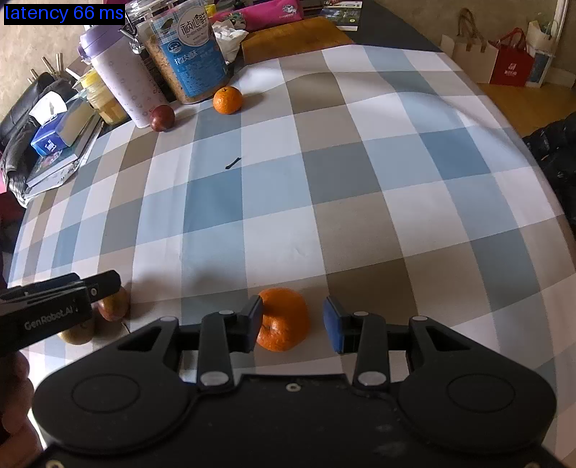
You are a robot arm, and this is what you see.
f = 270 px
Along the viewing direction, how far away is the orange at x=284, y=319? 16.2 centimeters.
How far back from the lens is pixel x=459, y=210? 20.9 centimeters.
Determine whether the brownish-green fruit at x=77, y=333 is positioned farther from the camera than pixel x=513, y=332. Yes.
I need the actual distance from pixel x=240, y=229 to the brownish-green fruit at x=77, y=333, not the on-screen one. 20.2 centimeters.
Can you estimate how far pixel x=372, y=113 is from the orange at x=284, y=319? 24.0 centimeters.
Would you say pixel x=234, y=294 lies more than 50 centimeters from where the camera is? No.
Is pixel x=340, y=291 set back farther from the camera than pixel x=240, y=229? No.
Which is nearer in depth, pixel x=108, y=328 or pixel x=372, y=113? Pixel x=108, y=328.
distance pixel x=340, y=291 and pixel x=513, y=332 15.7 centimeters.
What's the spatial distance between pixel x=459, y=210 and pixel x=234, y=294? 21.1 centimeters.
